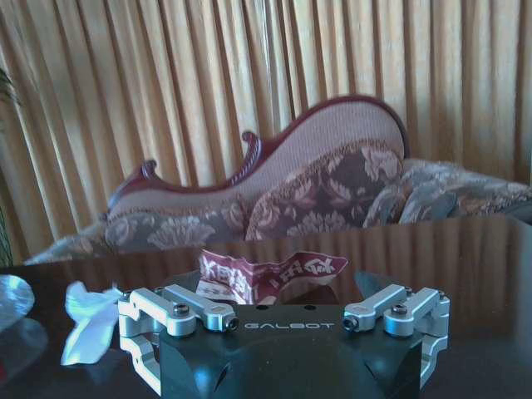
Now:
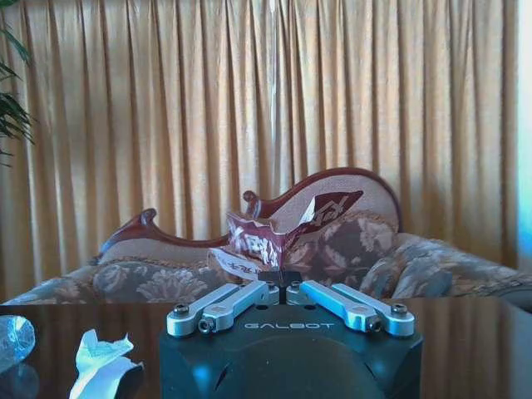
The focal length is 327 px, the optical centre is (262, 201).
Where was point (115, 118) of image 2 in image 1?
[100, 68]
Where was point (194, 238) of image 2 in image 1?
[198, 183]
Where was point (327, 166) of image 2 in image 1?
[328, 96]
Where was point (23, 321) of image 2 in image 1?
[18, 280]
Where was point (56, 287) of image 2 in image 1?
[70, 245]
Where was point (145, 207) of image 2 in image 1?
[145, 158]
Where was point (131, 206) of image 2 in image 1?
[132, 159]
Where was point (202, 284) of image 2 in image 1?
[210, 229]
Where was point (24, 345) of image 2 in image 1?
[24, 301]
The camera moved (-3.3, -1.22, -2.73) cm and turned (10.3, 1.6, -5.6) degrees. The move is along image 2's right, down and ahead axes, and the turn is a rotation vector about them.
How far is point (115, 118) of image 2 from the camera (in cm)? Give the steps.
Match in image 1: (100, 68)
Lens distortion: small
With the camera's turn undone = (100, 68) rotated by (-10.3, -1.6, 5.6) degrees = (109, 117)
Shift in x = 109 − 115 = -6 px, too small to triangulate
Depth ≈ 230.6 cm
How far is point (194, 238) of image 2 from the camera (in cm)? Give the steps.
Match in image 1: (198, 183)
Lens distortion: small
With the camera's turn undone = (198, 183) rotated by (-10.3, -1.6, 5.6) degrees = (187, 235)
Shift in x = 187 − 194 = -7 px, too small to triangulate
Depth ≈ 232.5 cm
